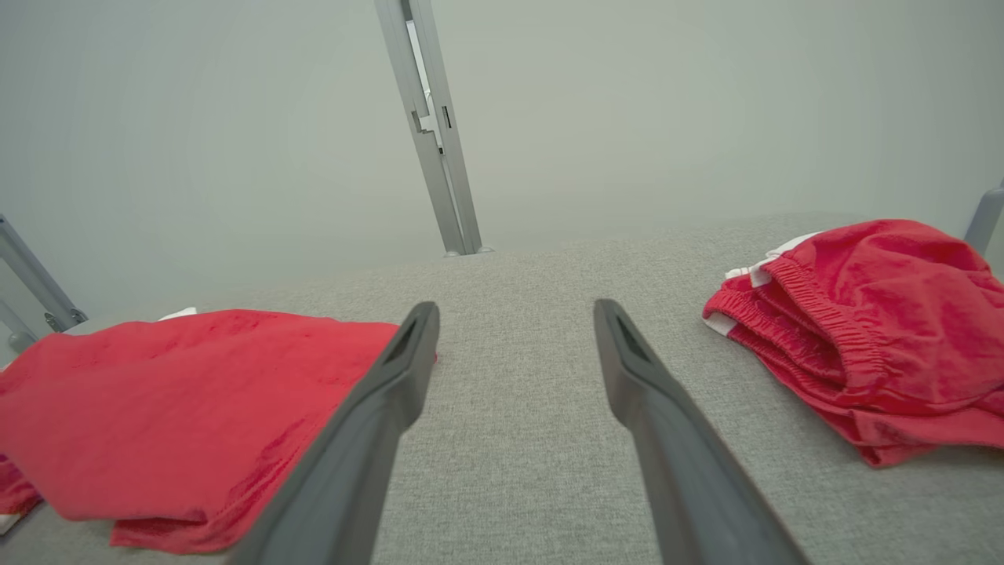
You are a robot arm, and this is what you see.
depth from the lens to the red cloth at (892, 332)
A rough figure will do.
18 cm
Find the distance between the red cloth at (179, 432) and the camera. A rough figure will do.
22 cm
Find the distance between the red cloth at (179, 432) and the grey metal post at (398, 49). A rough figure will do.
59 cm
